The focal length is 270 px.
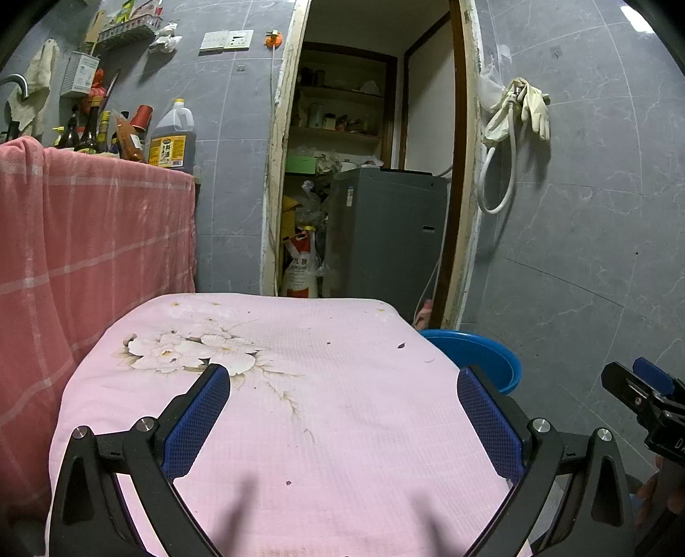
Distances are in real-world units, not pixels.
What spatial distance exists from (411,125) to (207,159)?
1.578m

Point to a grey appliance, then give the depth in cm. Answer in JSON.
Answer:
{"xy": [383, 230], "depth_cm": 125.7}

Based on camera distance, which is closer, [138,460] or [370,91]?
[138,460]

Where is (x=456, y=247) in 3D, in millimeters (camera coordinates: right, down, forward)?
(449, -125, 1000)

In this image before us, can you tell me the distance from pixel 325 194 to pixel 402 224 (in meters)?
0.651

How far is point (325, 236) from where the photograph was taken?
181.9cm

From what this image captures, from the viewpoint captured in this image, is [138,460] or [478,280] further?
[478,280]

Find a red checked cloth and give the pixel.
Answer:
(88, 238)

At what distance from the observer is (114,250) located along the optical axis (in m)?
0.303

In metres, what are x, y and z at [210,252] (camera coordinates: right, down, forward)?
(-0.411, -0.083, 0.769)

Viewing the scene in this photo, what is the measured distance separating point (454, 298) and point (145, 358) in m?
1.039

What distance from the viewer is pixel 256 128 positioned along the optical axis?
0.700 m

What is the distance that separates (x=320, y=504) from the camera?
0.406 ft

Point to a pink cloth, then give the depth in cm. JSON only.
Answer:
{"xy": [322, 389], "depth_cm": 23.4}

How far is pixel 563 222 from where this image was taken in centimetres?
62.2

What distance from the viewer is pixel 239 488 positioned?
12.4cm

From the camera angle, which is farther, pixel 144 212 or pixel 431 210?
pixel 431 210

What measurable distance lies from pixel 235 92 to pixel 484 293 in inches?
46.26

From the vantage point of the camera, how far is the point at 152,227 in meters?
0.426

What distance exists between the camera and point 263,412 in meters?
0.193

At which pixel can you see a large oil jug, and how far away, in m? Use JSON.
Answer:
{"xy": [174, 137], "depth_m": 0.573}
